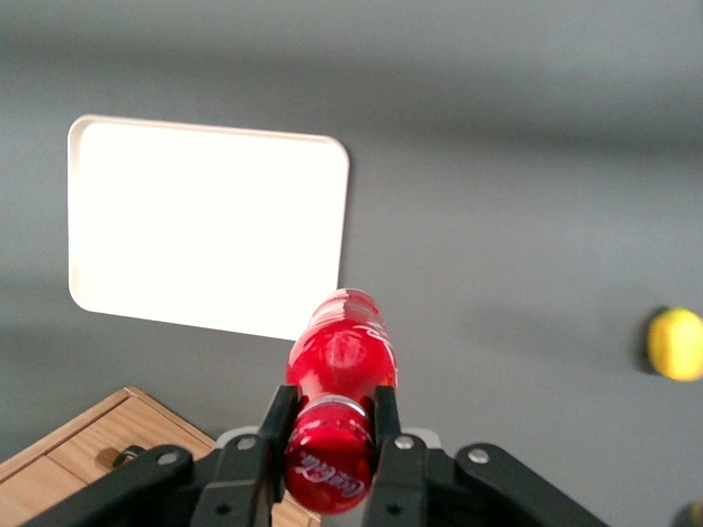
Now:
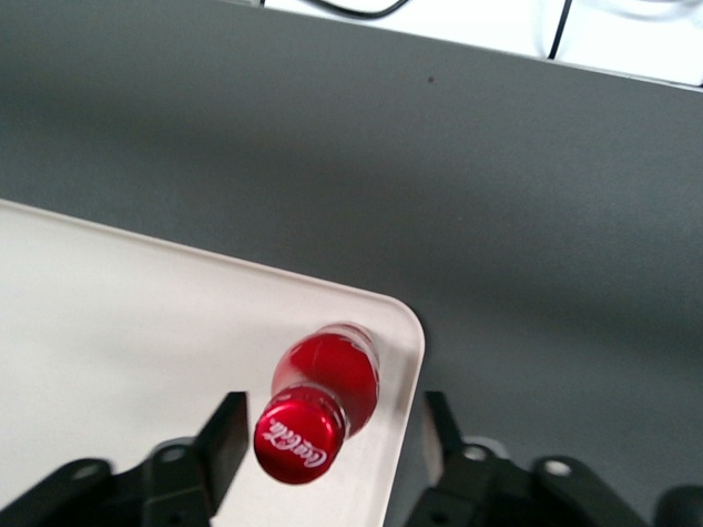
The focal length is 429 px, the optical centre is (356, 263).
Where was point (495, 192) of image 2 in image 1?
[380, 60]
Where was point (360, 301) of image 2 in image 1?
[307, 141]
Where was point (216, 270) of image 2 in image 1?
[222, 135]
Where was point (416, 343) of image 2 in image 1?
[343, 161]
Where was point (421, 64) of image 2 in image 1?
out of view
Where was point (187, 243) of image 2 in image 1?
[203, 122]
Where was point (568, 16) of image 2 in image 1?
out of view
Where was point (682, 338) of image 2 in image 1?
[502, 136]
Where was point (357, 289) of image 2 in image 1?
[304, 134]
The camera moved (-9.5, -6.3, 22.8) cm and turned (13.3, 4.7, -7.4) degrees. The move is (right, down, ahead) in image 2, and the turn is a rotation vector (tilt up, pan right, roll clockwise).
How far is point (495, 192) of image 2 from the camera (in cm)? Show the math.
Match in image 1: (380, 60)
Lens distortion: small
With the camera's turn undone = (380, 60) rotated by (-13.3, -4.7, 7.4) degrees = (362, 174)
Disparity in x = 362 - 495 = -133 px
Pixels from centre = 362 - 356 = 6 px
Depth = (focal length × move right - pixels from centre × move ahead) / disparity = (429 × (-9.5) - 6 × 22.8) / (-133) = (-4075.5 - 136.8) / (-133) = -4212.3 / (-133) = 31.7 cm
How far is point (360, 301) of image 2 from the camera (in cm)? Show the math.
Match in image 1: (307, 141)
Lens distortion: small
With the camera's turn undone = (307, 141) rotated by (-13.3, -4.7, 7.4) degrees = (283, 235)
Disparity in x = 283 - 360 = -77 px
Pixels from centre = 283 - 356 = -73 px
Depth = (focal length × move right - pixels from centre × move ahead) / disparity = (429 × (-9.5) - (-73) × 22.8) / (-77) = (-4075.5 - (-1664.4)) / (-77) = -2411.1 / (-77) = 31.3 cm
